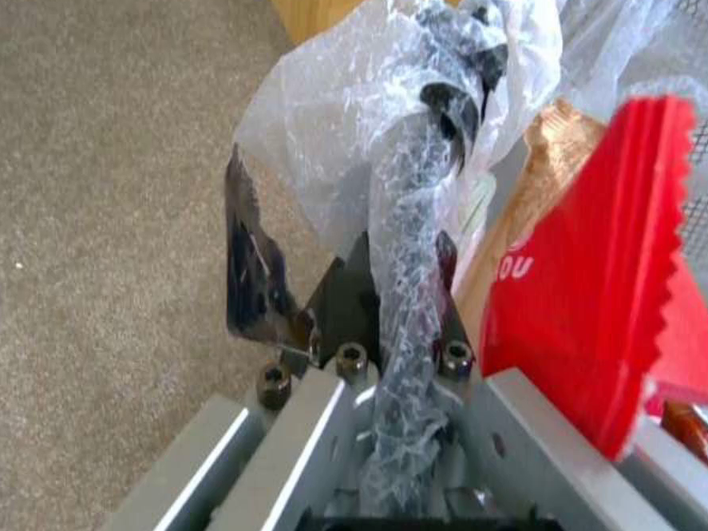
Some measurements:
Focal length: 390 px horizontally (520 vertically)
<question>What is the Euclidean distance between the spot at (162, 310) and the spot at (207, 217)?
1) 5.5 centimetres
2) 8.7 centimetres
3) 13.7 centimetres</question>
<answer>2</answer>
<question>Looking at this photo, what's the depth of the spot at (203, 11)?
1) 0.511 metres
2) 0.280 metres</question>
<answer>1</answer>
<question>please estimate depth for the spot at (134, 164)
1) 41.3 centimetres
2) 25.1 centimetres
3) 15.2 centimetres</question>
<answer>1</answer>
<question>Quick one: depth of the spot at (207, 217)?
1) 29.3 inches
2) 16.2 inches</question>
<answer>2</answer>
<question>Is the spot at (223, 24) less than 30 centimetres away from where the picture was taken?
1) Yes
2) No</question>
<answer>2</answer>
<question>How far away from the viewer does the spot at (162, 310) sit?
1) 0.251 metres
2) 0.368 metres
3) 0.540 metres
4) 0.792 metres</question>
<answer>2</answer>
